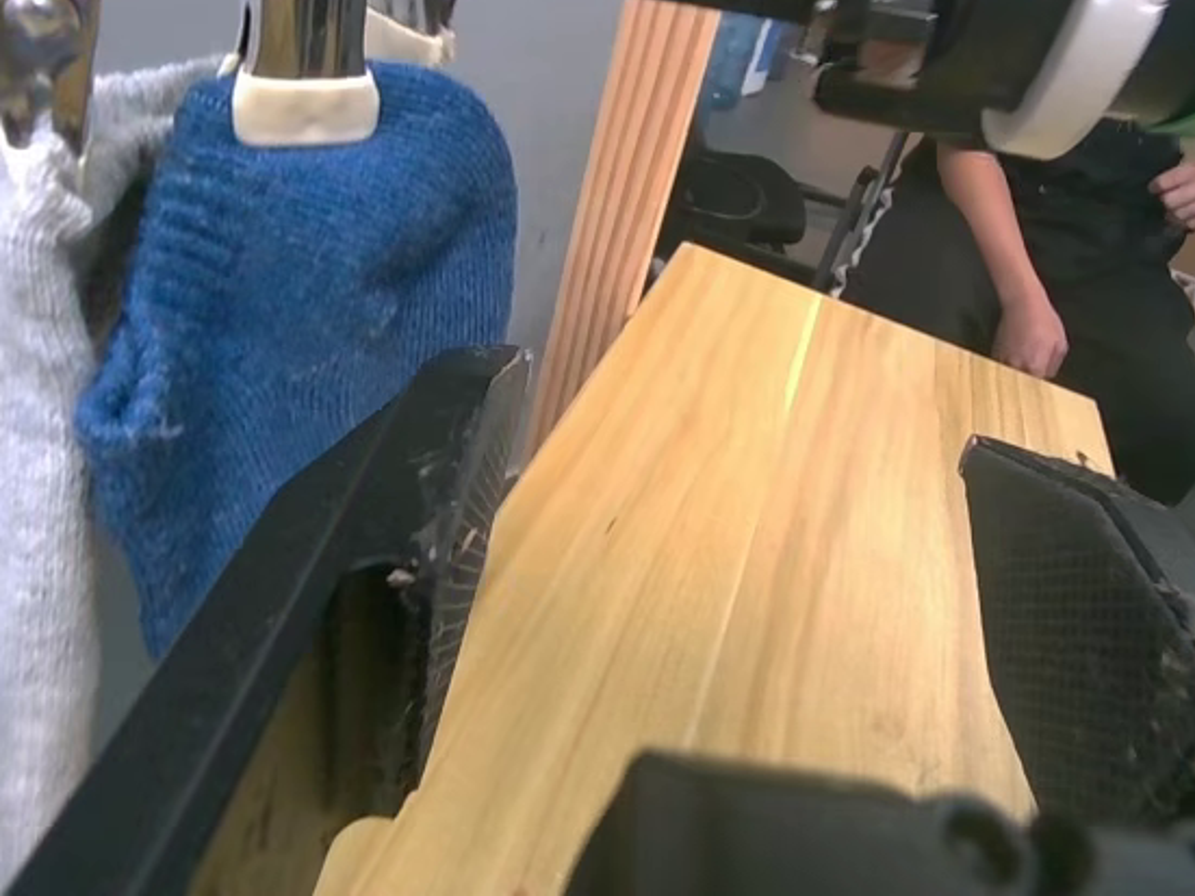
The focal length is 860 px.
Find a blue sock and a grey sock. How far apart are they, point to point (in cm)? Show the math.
Blue sock: pixel (300, 276), depth ≈ 9.5 cm
Grey sock: pixel (50, 222), depth ≈ 7.9 cm
Offset across the image ≈ 1.6 cm
Depth offset = 9.5 - 7.9 = 1.6 cm
Straight-line distance = √(offset across the image² + depth offset²) = √(1.6² + 1.6²) = 2.3 cm
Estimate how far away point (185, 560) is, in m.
0.099
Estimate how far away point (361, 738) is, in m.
0.065
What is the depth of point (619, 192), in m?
0.383
